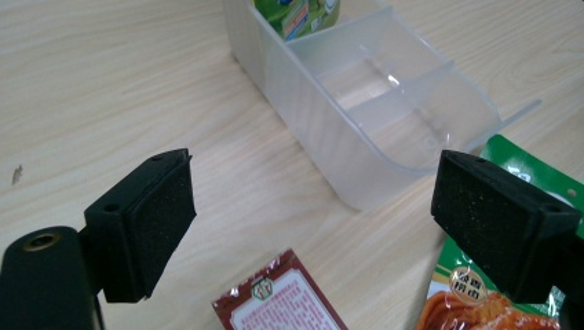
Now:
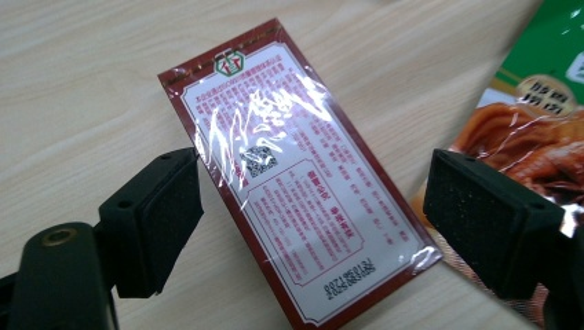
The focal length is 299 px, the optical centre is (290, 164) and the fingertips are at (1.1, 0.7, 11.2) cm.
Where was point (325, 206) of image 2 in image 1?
out of view
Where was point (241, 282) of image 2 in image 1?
out of view
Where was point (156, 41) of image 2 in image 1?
[194, 252]
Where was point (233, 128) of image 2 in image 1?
out of view
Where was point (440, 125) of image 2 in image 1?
[404, 310]
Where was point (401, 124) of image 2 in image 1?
[378, 311]
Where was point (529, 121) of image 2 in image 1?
[460, 305]
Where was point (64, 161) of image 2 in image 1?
out of view
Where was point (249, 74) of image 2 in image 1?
[277, 298]
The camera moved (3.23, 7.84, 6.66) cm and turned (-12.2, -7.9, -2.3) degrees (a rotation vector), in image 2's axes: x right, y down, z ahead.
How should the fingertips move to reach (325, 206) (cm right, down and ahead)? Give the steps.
In image 1: out of view, so can't triangulate
Depth ≈ 10.9 cm
Right of the camera = (x − centre x) × depth ÷ focal length = (325 − 290) × 10.9 ÷ 299 = 1.3 cm
Down from the camera = (y − centre y) × depth ÷ focal length = (206 − 164) × 10.9 ÷ 299 = 1.5 cm
From the fingertips = (right, down, depth) − fingertips = (1.3, 1.5, 10.9) − (1.1, 0.7, 11.2) = (0.2, 0.8, -0.3) cm
Between the fingers? yes
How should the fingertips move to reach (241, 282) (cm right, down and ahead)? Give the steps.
In image 1: out of view, so can't triangulate
Depth ≈ 12.4 cm
Right of the camera = (x − centre x) × depth ÷ focal length = (241 − 290) × 12.4 ÷ 299 = -2.0 cm
Down from the camera = (y − centre y) × depth ÷ focal length = (282 − 164) × 12.4 ÷ 299 = 4.9 cm
From the fingertips = (right, down, depth) − fingertips = (-2.0, 4.9, 12.4) − (1.1, 0.7, 11.2) = (-3.1, 4.2, 1.2) cm
Between the fingers? no
